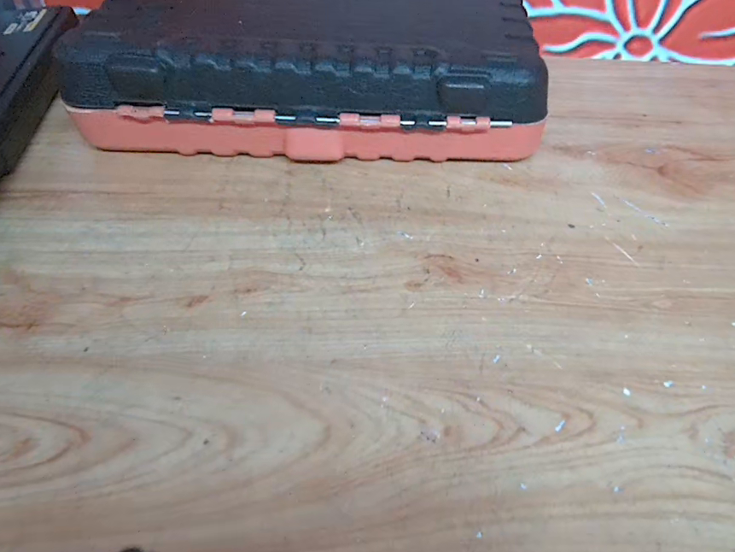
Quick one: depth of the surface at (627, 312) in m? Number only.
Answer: 0.249
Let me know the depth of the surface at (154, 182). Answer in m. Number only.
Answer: 0.333
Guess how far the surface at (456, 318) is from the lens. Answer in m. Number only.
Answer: 0.252
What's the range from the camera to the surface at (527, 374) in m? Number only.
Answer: 0.229
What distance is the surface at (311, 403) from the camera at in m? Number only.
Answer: 0.226
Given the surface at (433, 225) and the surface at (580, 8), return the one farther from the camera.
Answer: surface at (580, 8)
